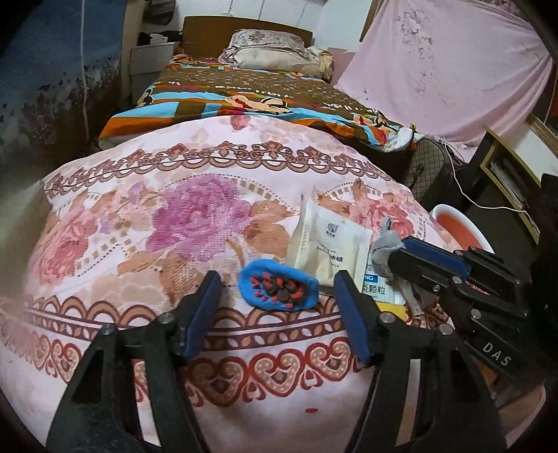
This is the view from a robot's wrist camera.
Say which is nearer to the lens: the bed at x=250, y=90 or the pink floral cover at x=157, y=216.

The pink floral cover

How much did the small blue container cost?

Can't tell from the photo.

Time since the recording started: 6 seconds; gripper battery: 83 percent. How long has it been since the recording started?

It has been 6 seconds since the recording started.

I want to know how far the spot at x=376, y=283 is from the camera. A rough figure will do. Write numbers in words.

Five inches

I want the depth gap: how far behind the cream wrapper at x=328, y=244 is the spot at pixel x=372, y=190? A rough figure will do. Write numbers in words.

Three inches

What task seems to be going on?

Picking up items from a floral-covered surface

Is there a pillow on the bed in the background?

Yes, there is.

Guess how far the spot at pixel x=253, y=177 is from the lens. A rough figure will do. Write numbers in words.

Seven inches

